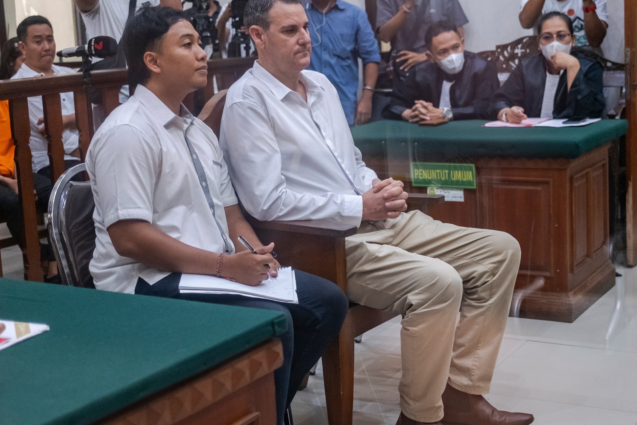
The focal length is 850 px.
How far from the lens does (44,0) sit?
16.2 ft

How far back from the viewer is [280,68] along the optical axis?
7.41 feet

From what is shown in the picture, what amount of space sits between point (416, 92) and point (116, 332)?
9.56 ft

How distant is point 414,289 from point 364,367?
0.74m

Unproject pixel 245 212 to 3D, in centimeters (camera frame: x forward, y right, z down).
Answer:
(221, -19, 0)

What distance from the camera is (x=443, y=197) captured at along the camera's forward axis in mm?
2540

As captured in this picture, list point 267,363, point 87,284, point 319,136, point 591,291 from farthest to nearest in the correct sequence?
point 591,291, point 319,136, point 87,284, point 267,363

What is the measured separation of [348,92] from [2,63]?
156 centimetres

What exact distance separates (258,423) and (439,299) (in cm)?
90

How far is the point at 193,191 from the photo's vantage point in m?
1.87

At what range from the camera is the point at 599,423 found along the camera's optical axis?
224 cm

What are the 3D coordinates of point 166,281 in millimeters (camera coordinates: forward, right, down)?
(1771, -318, 144)

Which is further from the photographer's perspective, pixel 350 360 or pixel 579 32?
pixel 579 32

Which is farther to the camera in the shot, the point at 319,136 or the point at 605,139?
the point at 605,139

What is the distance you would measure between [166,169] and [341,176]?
62cm

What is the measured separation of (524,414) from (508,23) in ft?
7.34

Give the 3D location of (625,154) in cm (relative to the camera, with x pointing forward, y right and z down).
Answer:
(379, 136, -25)

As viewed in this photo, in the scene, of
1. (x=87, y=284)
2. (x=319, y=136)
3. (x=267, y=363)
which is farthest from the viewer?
(x=319, y=136)

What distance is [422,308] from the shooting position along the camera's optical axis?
2078 millimetres

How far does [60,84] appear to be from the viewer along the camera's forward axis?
93.3 inches

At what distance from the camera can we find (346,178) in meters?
2.32

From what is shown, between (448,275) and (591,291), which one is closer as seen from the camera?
(448,275)

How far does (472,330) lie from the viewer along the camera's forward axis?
7.29ft
